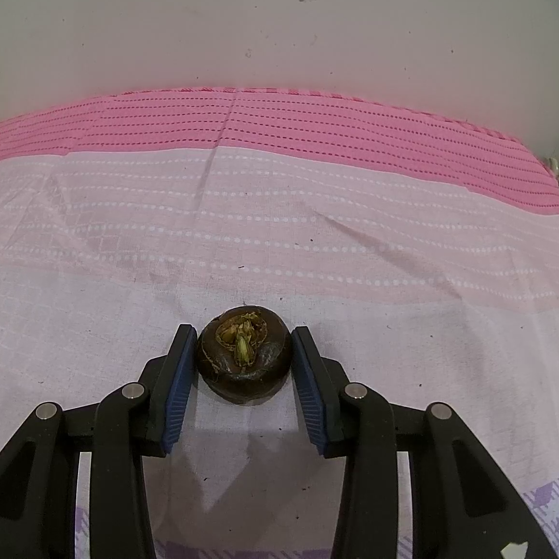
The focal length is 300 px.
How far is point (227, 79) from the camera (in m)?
0.308
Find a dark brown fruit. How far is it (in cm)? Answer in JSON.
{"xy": [244, 346], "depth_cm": 10.2}
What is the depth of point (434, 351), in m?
0.117
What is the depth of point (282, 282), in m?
0.144
